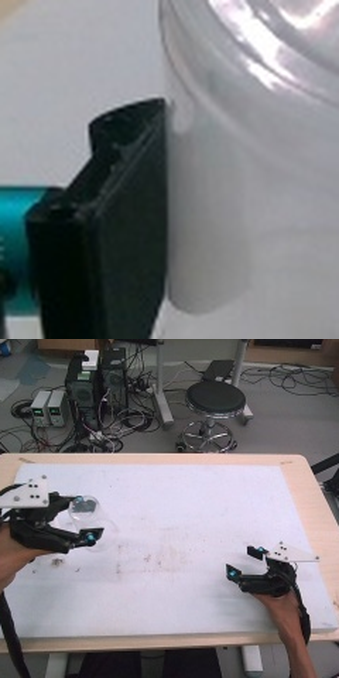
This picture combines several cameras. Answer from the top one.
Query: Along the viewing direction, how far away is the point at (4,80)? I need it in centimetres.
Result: 51.4 cm
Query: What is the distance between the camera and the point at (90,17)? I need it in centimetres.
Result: 57.2 cm
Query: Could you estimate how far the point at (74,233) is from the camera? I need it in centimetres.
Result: 7.7 cm
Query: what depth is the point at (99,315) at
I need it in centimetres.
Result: 8.0 cm
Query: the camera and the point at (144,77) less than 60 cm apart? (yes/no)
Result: yes
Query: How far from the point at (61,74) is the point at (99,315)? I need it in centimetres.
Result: 44.6 cm
